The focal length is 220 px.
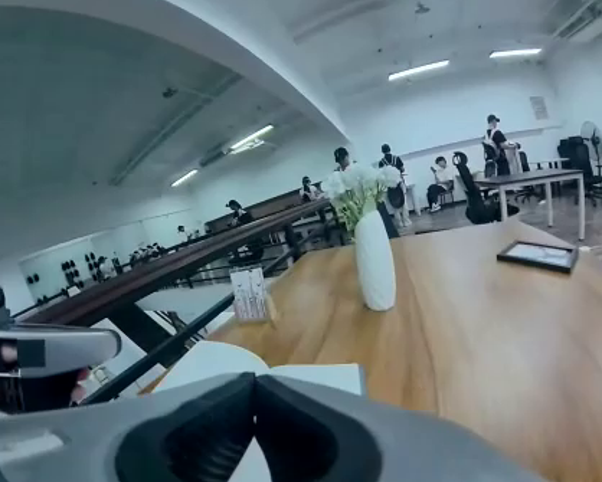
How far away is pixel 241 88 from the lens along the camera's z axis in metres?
3.554

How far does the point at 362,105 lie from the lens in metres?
5.149

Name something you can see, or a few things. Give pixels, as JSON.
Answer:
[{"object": "notebook", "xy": [331, 377]}]

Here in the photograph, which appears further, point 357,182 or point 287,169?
point 287,169

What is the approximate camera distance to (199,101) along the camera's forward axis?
10.908 ft

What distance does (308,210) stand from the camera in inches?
66.78

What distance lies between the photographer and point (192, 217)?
17.230 ft

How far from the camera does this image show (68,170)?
117.29 inches

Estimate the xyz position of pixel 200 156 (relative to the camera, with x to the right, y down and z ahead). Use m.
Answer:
(-2.691, -2.452, 5.491)

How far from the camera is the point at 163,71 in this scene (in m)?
2.352

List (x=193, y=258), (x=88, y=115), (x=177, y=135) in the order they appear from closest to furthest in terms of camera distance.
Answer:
(x=193, y=258), (x=88, y=115), (x=177, y=135)

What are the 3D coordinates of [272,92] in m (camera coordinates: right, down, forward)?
(-0.229, -1.542, 2.049)

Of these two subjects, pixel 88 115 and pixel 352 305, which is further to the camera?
pixel 88 115

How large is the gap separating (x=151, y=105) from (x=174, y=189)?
9.073 ft

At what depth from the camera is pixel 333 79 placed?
14.086ft

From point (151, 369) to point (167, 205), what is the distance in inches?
227.76

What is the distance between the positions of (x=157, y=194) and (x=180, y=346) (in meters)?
5.972

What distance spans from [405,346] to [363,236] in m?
0.213
